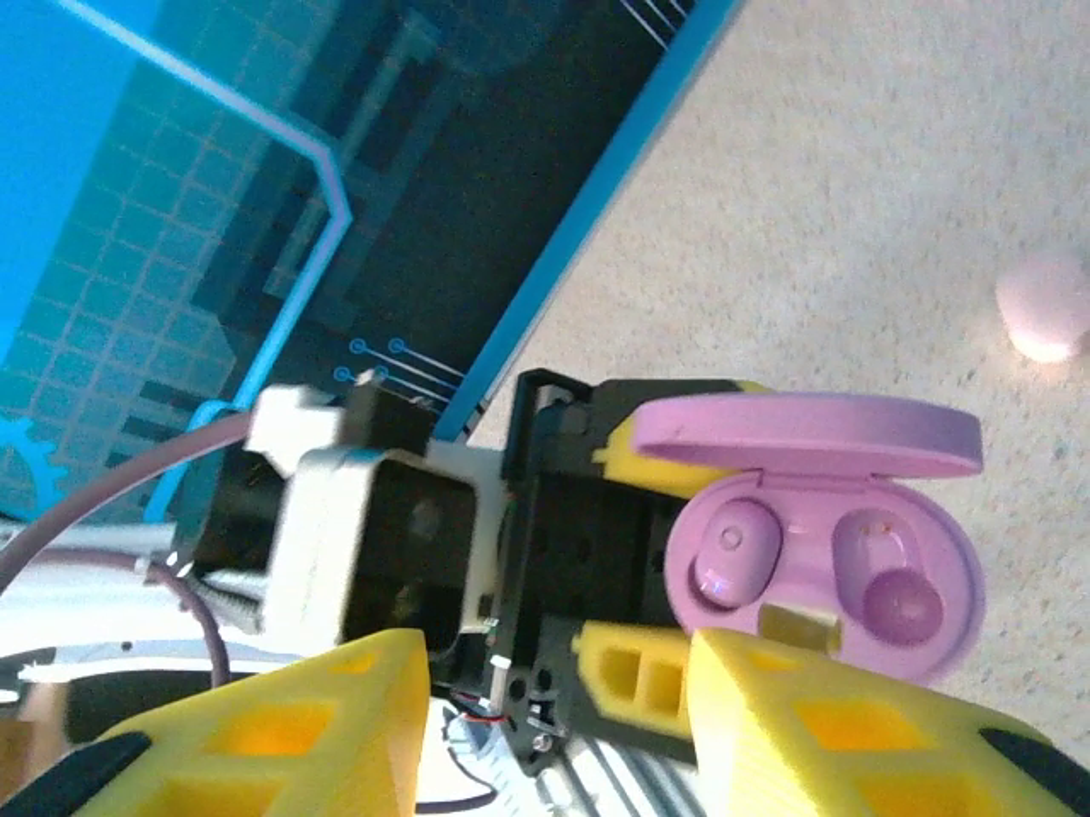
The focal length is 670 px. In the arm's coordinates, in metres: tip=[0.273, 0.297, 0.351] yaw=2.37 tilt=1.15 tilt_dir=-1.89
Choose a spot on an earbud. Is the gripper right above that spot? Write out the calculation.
Earbud: pixel (743, 537)
Spot straight below the gripper: (1069, 741)
Offset right in the picture: about 0.005 m (measured parallel to the ground, though from here the point appears left of the landing spot)
Offset up in the picture: about 0.028 m
Picture right, in the arm's axes = (cos(yaw), sin(yaw)) = (cos(2.37), sin(2.37)) = (-0.717, 0.697)
Picture up, in the arm's axes = (-sin(yaw), cos(yaw)) = (-0.697, -0.717)
Move = offset right * picture right + offset up * picture up = 0.005 * (-0.717, 0.697) + 0.028 * (-0.697, -0.717) = (-0.023, -0.017) m
Target = tip + move = (0.273, 0.297) + (-0.023, -0.017) = (0.250, 0.280) m
Length of the move = sqrt((-0.023)^2 + (-0.017)^2) = 0.029 m
Lined up (within 0.02 m)? 0.029 >= 0.02, so no
